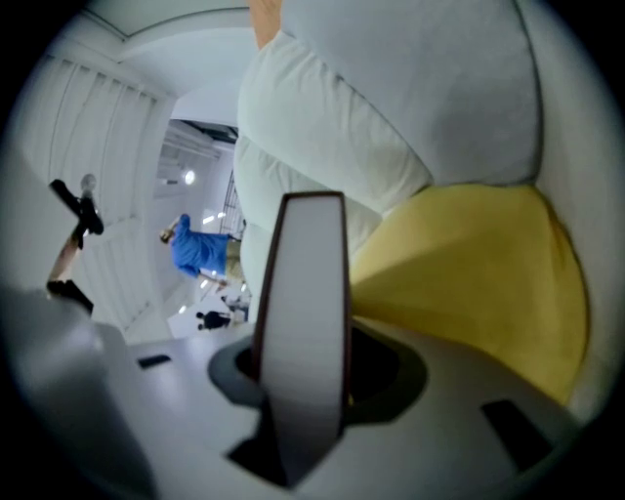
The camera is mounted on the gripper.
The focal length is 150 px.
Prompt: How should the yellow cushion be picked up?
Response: Pinch the soft fabric gently.

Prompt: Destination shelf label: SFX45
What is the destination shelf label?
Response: The destination shelf label is SFX45.

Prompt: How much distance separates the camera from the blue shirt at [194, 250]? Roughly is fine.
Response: about 48 in

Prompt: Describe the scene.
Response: A gripper holds a flat, pale object with dark edges in front of soft white, grey and yellow cushions. To the left is a bright white room with ridged walls, where a person in blue stands in the background. The view is round with dark corners, as if through a fisheye lens.

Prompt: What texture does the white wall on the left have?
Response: Ridged, with parallel lines.

